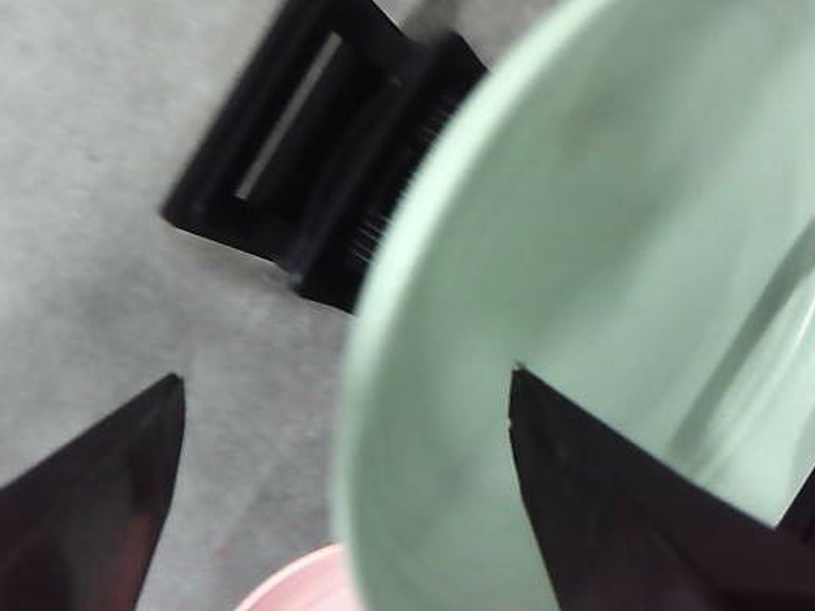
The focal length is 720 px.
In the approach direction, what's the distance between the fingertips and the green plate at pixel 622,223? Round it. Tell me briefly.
Around 0.05 meters forward.
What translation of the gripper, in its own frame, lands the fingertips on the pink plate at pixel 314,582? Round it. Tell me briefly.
Head 0.01 meters to the left, 0.16 meters down and 0.11 meters forward.
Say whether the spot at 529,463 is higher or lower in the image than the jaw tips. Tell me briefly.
The spot at 529,463 is lower in the image.
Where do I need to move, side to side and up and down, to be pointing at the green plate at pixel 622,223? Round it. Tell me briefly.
That's 0.06 meters to the right and 0.01 meters up.
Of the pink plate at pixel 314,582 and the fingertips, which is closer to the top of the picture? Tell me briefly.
The fingertips are nearer the top of the picture than the pink plate at pixel 314,582.
